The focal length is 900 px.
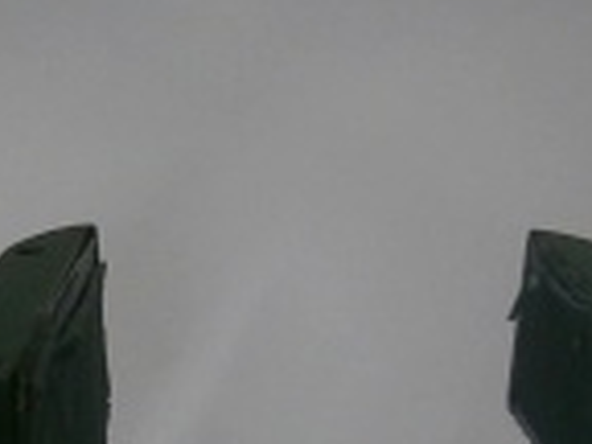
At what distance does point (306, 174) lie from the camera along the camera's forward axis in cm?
20.7

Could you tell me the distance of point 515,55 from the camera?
23.9 cm

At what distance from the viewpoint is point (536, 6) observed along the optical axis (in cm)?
24.8

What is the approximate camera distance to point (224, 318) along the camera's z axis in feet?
0.62

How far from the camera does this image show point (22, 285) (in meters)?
0.09

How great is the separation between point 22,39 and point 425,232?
0.10 metres

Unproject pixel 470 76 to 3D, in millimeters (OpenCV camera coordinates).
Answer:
(44, -36, 232)

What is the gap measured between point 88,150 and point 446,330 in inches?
3.49

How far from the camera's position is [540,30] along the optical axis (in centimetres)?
24.5

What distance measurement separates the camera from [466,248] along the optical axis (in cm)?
21.1

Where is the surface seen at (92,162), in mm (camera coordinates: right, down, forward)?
(-44, -13, 194)

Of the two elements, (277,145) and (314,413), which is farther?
(277,145)

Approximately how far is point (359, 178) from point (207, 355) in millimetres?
57

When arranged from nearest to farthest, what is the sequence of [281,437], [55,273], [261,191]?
[55,273] → [281,437] → [261,191]

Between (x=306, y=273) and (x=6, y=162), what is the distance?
69mm

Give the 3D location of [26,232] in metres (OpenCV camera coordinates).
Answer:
(-0.056, 0.002, 0.183)

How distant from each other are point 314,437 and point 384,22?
0.11m

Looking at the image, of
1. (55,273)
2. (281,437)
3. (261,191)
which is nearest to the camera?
(55,273)

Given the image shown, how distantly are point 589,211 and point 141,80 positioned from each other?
113 millimetres

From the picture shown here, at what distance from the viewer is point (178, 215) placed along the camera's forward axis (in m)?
0.20

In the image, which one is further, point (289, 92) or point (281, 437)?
point (289, 92)

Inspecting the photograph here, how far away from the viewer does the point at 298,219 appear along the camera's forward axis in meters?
0.20
